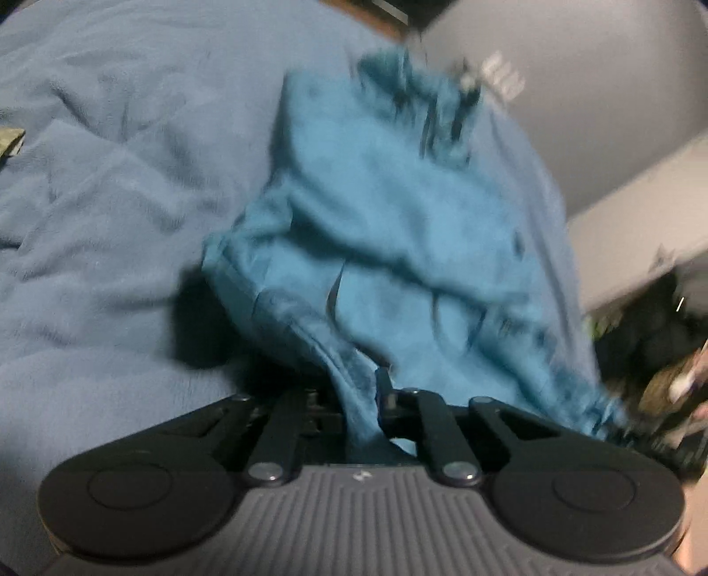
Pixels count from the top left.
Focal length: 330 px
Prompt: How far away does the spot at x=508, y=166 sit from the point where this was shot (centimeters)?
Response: Its depth is about 100.2 cm.

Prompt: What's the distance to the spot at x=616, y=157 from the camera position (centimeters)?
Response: Estimated at 204.4 cm.

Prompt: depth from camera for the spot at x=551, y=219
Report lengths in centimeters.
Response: Looks like 97.1 cm.

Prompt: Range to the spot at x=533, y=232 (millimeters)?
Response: Approximately 842 mm.

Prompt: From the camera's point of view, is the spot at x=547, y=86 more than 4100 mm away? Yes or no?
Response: no

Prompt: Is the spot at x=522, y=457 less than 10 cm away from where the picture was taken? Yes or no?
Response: yes

